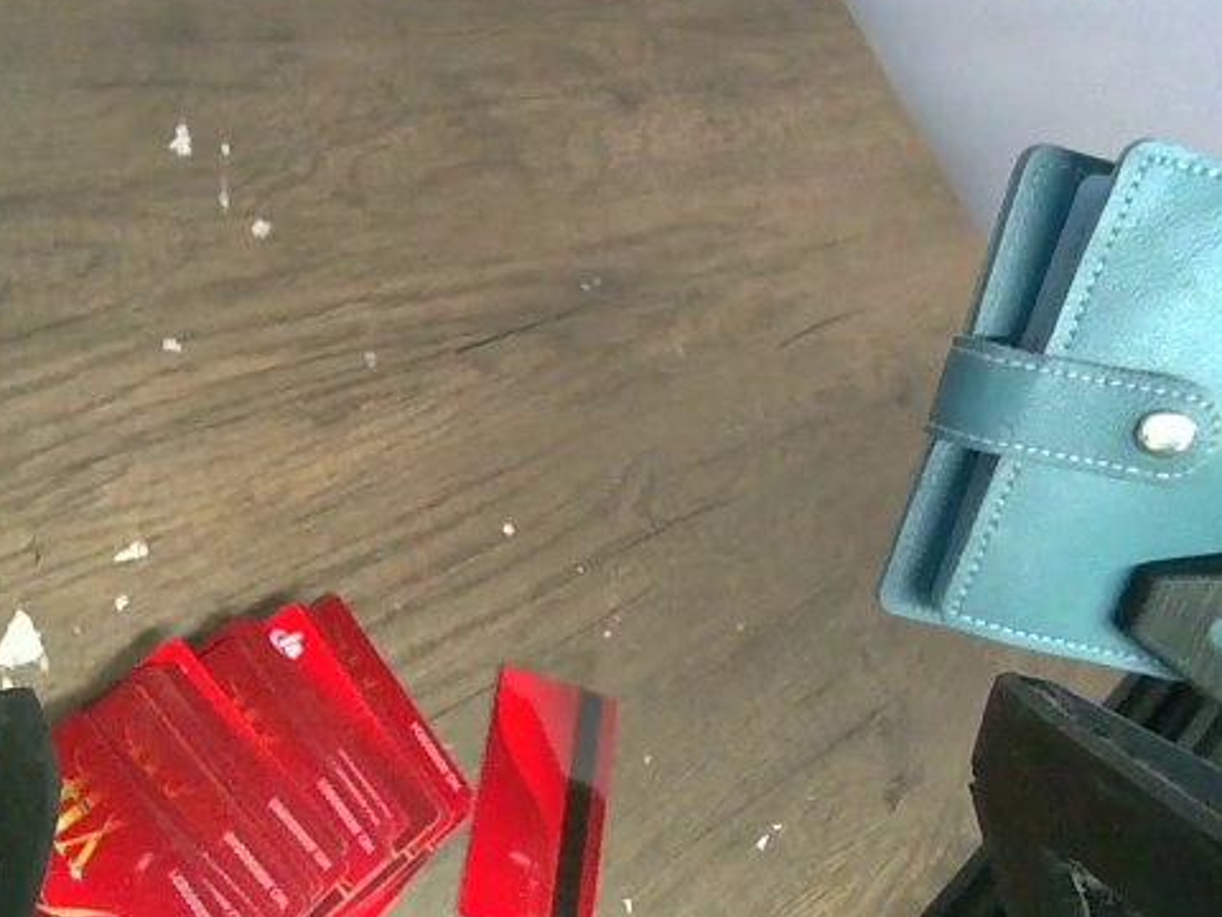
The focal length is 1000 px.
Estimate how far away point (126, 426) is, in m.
0.33
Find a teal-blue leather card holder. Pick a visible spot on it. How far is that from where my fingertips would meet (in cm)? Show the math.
Where the fingertips would meet: pixel (515, 744), depth ~ 9.5 cm
Teal-blue leather card holder: pixel (1123, 403), depth ~ 19.4 cm
Forward = object depth - fingertip depth = 19.4 - 9.5 = 9.9 cm
Right of the fingertips ~ 12.0 cm
Down from the fingertips ~ -3.0 cm
Straight-line distance = sqrt(forward**2 + right**2 + down**2) = sqrt(9.9**2 + 12.0**2 + (-3.0)**2) = 15.8 cm
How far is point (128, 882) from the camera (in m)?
0.28
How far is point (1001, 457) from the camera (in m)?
0.20
